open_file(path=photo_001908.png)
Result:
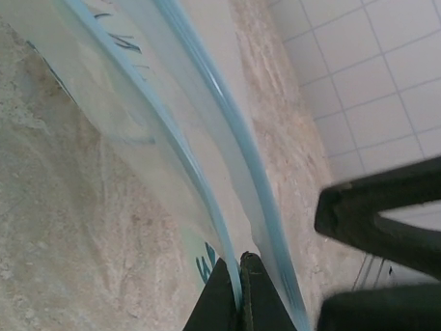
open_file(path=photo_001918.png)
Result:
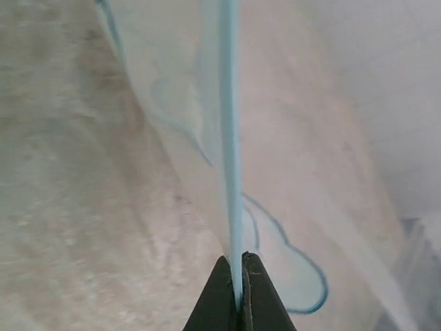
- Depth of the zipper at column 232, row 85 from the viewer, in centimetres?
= 39.2
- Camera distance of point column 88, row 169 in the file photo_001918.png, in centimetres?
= 25.9
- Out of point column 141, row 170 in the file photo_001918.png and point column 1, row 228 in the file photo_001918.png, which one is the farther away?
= point column 141, row 170 in the file photo_001918.png
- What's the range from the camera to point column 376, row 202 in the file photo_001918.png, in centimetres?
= 55.3
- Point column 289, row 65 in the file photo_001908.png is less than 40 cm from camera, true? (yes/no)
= No.
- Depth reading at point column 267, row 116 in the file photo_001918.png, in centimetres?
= 41.5
